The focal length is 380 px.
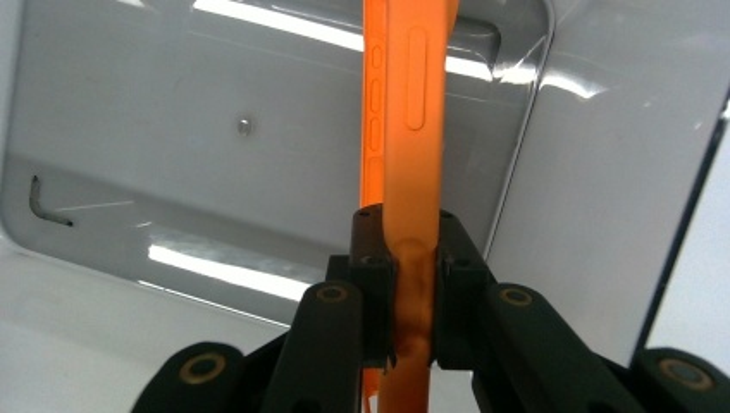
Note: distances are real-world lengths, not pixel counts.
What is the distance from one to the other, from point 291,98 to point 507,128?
9.0 centimetres

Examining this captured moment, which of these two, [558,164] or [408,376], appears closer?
[408,376]

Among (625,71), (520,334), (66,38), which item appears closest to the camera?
(520,334)

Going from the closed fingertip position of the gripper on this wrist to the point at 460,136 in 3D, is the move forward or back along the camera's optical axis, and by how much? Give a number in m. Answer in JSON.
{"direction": "forward", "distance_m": 0.041}

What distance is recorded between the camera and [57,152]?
0.172 metres

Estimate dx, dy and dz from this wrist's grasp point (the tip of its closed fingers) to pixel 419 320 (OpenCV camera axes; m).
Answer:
(0.002, 0.017, -0.035)

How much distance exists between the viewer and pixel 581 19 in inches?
5.70

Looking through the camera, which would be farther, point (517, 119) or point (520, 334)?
point (517, 119)

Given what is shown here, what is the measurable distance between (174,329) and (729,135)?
0.812ft

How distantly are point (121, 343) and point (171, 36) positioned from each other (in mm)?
145

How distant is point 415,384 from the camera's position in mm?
78

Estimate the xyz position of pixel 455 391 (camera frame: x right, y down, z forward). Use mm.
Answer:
(40, 82, 165)

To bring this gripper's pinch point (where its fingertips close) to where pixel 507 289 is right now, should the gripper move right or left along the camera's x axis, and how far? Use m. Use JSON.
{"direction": "right", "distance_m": 0.018}

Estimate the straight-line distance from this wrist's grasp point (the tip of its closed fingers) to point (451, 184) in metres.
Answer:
0.053

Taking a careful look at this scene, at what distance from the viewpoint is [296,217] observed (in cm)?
16.3

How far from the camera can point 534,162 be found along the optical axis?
0.152 m

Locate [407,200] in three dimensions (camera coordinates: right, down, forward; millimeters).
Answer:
(8, -1, 75)

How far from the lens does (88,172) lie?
6.74 inches

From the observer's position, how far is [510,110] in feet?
0.492

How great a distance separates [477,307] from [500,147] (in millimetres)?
98

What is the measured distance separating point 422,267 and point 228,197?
116 millimetres

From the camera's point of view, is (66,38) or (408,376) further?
(66,38)

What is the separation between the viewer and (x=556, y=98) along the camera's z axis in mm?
149

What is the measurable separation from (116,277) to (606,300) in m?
0.220

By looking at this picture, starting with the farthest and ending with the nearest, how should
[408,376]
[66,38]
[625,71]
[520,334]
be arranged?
[66,38], [625,71], [408,376], [520,334]

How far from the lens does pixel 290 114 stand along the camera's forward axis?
15.9 cm

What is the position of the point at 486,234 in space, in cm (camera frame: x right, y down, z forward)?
(5.1, 1.2, 15.6)
